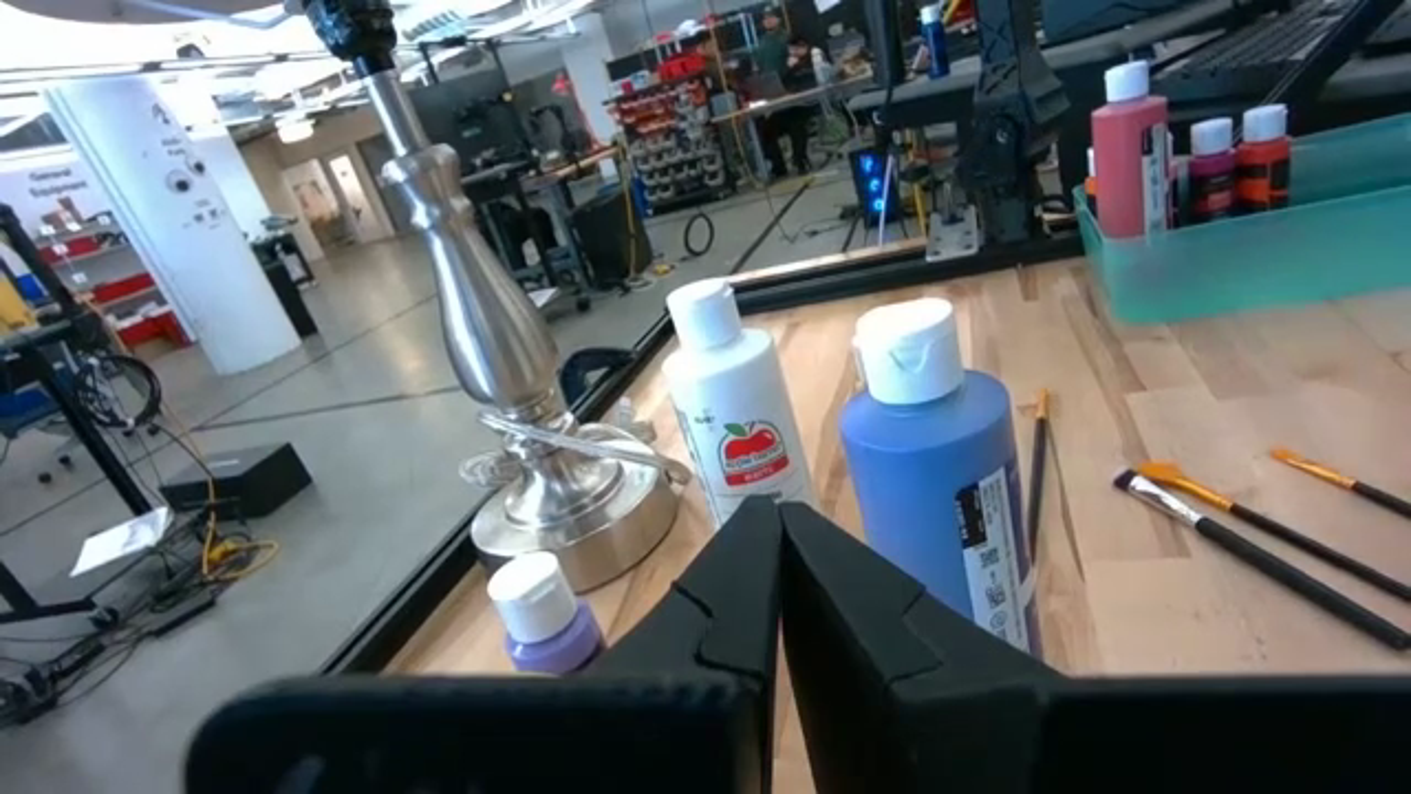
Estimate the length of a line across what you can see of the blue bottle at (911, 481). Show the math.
True size: about 4.8 cm
Edges: (854, 488), (1016, 470)
Size in pixels = sqrt((1016 - 854)^2 + (488 - 470)^2) = 163 px
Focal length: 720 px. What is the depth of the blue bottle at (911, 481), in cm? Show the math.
Distance = focal length * true size / size in pixels = 720 * 4.8 / 163 = 21.2 cm
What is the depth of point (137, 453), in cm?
312.0
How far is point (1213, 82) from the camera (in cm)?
72.5
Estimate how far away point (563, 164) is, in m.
3.893
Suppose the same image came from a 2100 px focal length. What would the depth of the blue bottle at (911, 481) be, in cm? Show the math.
Distance = focal length * true size / size in pixels = 2100 * 4.8 / 163 = 61.8 cm
